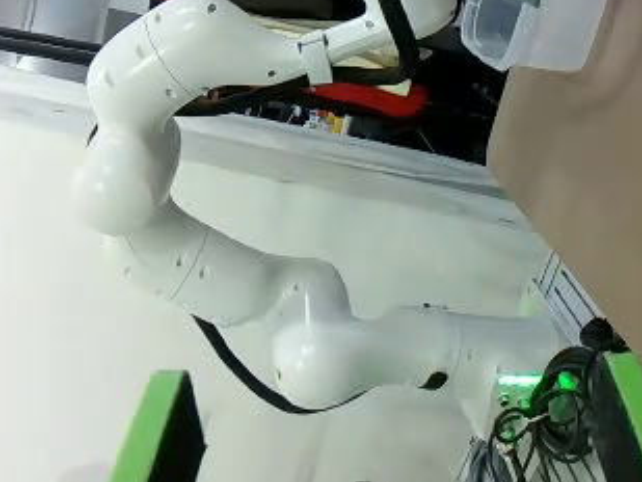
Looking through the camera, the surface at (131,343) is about 2.15 m away.
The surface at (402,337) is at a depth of 0.98 m.
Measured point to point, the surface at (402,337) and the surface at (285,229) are 1.07 m apart.
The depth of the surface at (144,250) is 0.86 m.
